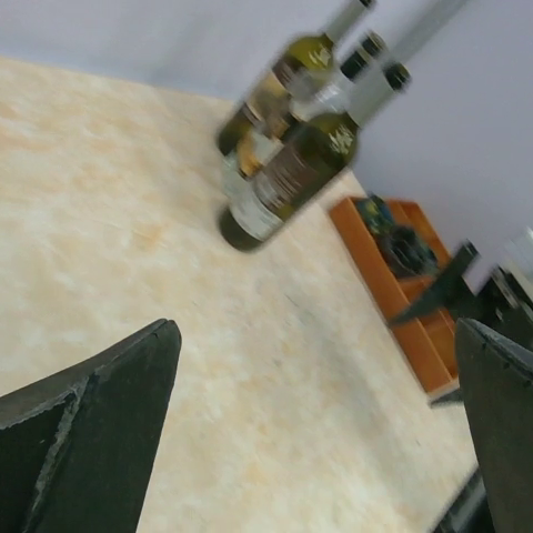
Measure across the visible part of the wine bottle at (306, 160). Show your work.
True size ≈ 29.0 cm
Edge pixels: (227, 240), (401, 66)
Apparent size = √((401 - 227)² + (240 - 66)²) = 246 px
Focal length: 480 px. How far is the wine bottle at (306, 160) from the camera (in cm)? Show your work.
Distance from the camera = focal length × true size / apparent size = 480 × 29.0 / 246 = 56.6 cm
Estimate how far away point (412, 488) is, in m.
0.604
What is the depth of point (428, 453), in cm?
66.1
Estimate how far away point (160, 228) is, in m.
0.554
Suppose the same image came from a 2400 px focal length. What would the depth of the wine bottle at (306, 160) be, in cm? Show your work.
Distance from the camera = focal length × true size / apparent size = 2400 × 29.0 / 246 = 282.9 cm
